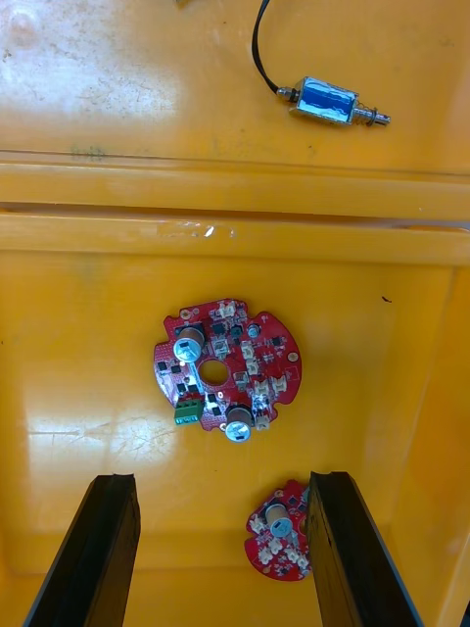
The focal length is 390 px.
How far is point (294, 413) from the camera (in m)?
0.263
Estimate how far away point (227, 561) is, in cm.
30.5
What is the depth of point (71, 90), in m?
0.191
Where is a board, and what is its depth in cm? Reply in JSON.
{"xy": [225, 368], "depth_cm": 24.4}
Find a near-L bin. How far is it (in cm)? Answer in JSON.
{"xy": [88, 323], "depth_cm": 23.2}
